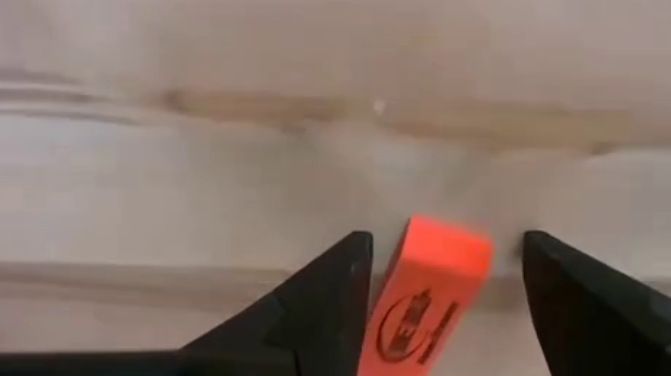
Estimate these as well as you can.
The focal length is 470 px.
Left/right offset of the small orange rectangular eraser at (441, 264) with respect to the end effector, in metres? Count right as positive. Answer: -0.002
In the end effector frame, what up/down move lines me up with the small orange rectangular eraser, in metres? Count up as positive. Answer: -0.005
